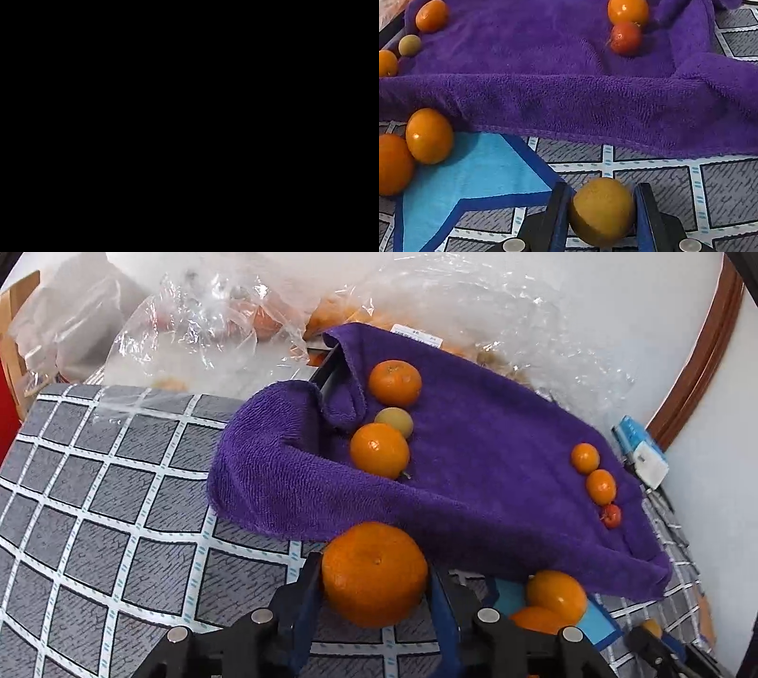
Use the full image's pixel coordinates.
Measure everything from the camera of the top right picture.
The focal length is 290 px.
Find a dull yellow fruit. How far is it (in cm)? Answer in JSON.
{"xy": [601, 211], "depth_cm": 10.2}
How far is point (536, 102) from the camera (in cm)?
14.3
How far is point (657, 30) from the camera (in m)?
0.20
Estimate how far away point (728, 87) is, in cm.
12.1
